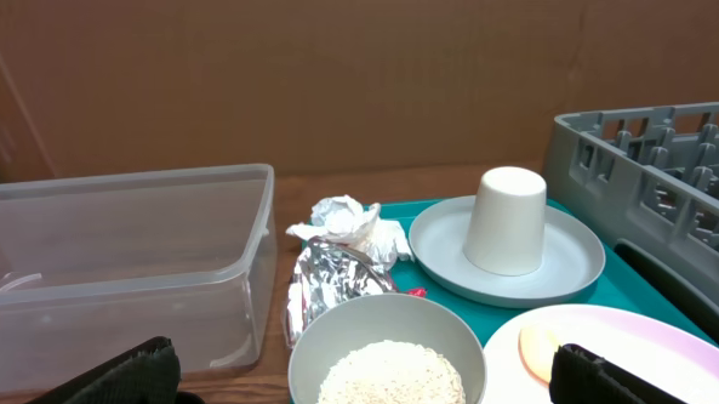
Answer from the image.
lateral delta fingertips to the white plate at 646,346
In meters, please. Roughly is fine. right by 0.20
I want to know the distance between the gripper fingertips and the foil wrapper at 336,274. In meters, please. Roughly is fine. Digits only. 0.23
What's the approach-axis offset to the white plate at 646,346 from the fingertips, in meters? Roughly is fine. Digits only. 0.14
